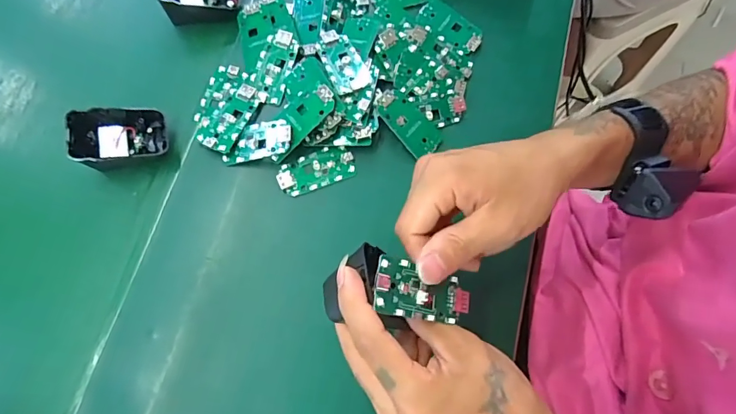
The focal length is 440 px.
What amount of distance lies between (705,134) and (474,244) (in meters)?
0.230

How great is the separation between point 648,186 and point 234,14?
0.361 metres

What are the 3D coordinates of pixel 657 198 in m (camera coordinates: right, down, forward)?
(0.188, -0.006, 0.284)

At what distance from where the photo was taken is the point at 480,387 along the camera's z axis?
0.235 metres

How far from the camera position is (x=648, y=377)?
14.42 inches

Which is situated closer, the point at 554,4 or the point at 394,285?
the point at 394,285

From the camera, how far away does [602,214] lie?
1.505 ft

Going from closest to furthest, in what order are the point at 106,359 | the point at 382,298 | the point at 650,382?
the point at 382,298, the point at 106,359, the point at 650,382

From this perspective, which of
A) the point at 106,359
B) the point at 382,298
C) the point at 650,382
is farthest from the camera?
the point at 650,382

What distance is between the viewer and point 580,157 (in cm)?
27.0

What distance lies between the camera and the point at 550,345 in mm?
414

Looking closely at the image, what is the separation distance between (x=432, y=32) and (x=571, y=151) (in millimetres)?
190

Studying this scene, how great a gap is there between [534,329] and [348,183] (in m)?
0.239

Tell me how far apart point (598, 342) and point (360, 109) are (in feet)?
0.952

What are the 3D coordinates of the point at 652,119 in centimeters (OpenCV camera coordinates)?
(20.2, -6.2, 30.9)

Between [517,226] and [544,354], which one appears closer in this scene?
[517,226]

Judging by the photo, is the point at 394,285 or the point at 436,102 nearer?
the point at 394,285

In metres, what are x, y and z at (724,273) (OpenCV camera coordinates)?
(0.247, 0.046, 0.302)

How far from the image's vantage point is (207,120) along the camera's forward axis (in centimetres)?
36.2

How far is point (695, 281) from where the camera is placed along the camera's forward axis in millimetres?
336

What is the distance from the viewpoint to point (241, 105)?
0.368 metres

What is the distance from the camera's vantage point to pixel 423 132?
14.66 inches

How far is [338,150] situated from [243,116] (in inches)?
3.29
